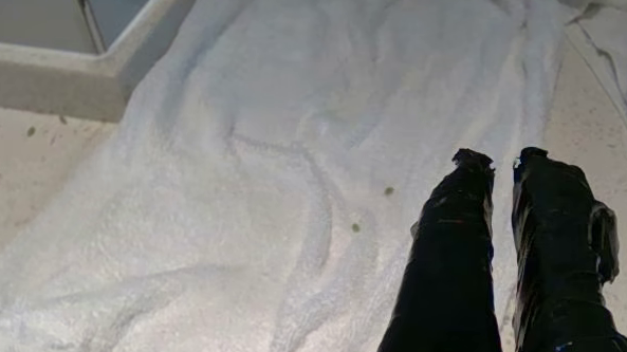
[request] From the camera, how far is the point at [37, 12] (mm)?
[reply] Approx. 471 mm
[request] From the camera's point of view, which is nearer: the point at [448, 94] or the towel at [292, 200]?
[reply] The towel at [292, 200]
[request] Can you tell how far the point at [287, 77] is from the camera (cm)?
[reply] Approx. 51.9 cm
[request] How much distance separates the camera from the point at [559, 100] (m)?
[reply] Approx. 0.494 m
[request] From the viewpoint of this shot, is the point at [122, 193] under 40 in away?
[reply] Yes
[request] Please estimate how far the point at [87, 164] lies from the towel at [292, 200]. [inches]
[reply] Approx. 5.2 in
